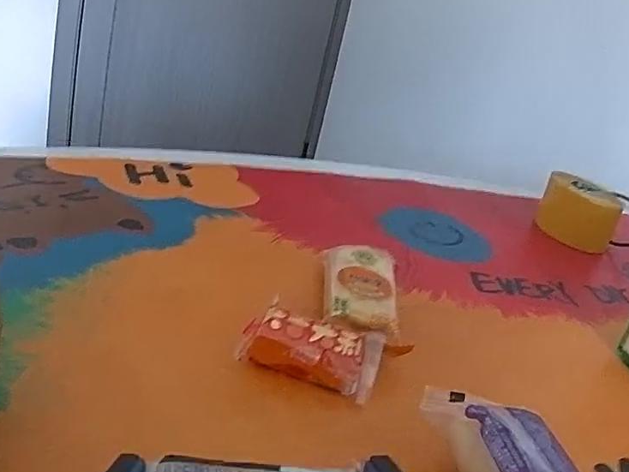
Question: Which side of the yellow tape roll @ (578, 212) is the midpoint between the orange snack pack @ (312, 349) and the yellow tape roll @ (578, 212), left or right?
Answer: left

Question: Suppose someone at the camera is told the orange snack pack @ (312, 349) is leftward of the yellow tape roll @ (578, 212). Were they told the truth?
Answer: yes

Question: Which of the beige cracker pack @ (359, 289) or the yellow tape roll @ (578, 212) would a ball rolled straight from the camera at constant speed hit first, if aimed at each in turn?
Answer: the beige cracker pack

Question: In a depth map from this camera where larger values mean farther, would the yellow tape roll @ (578, 212) have a larger value than the orange snack pack @ (312, 349)?
Answer: yes

